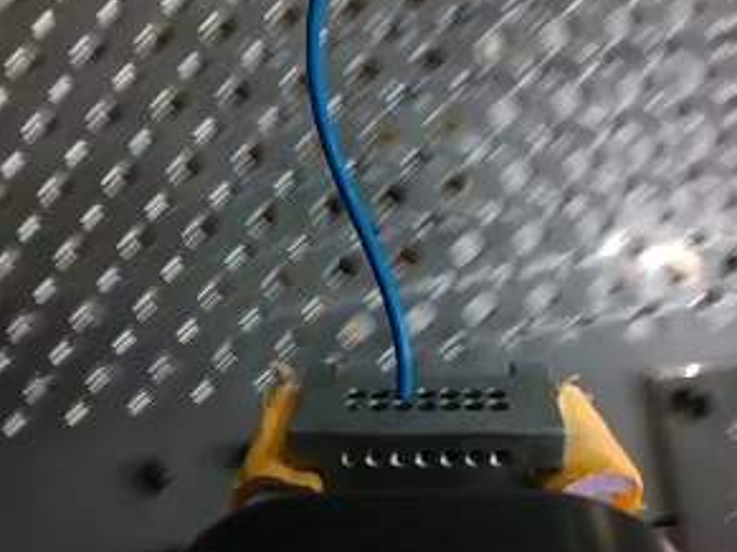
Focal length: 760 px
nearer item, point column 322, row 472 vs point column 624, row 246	point column 322, row 472
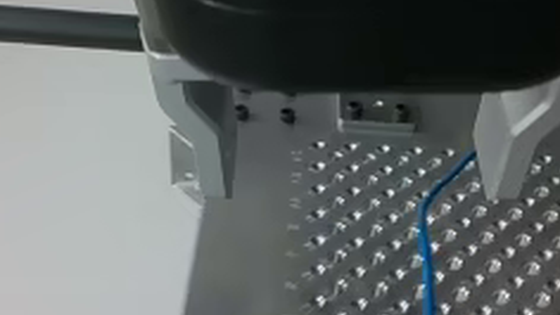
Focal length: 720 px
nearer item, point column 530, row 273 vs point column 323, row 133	point column 530, row 273
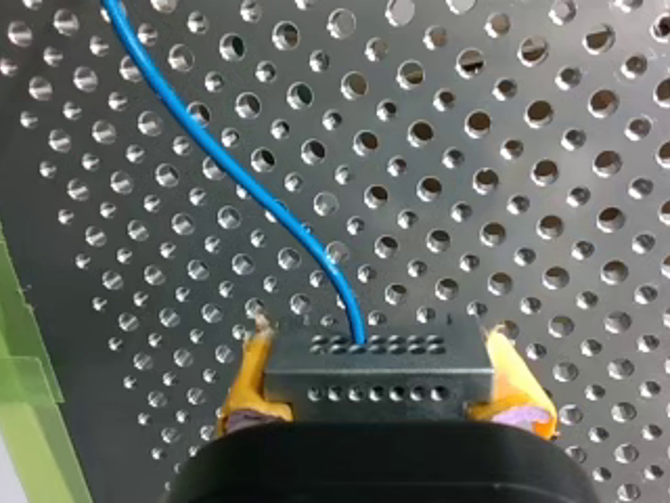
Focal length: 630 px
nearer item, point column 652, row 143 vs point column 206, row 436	point column 652, row 143
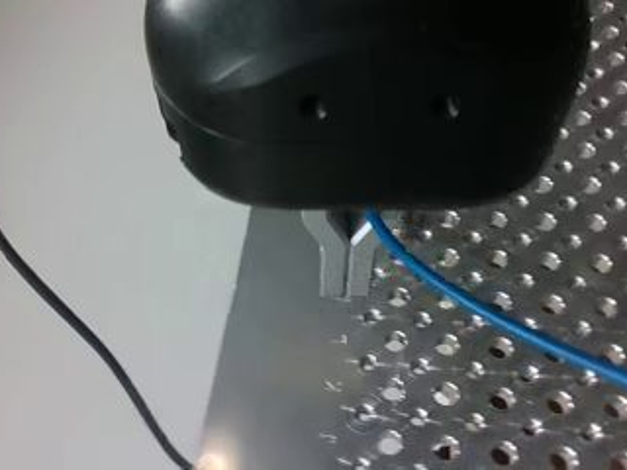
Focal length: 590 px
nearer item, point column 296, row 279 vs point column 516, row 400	point column 516, row 400
